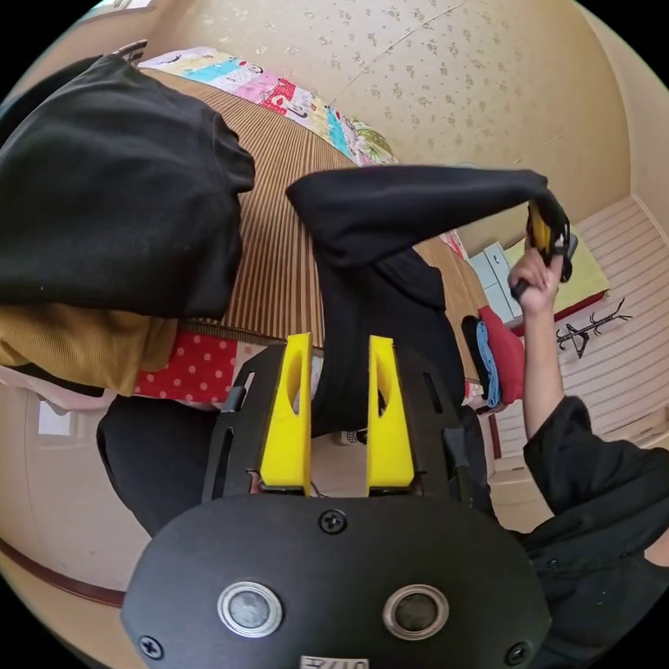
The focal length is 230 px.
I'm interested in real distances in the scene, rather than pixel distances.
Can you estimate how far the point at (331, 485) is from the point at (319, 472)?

9.5 centimeters

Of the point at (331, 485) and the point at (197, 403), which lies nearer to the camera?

The point at (197, 403)

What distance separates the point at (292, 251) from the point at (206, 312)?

25.8 centimeters

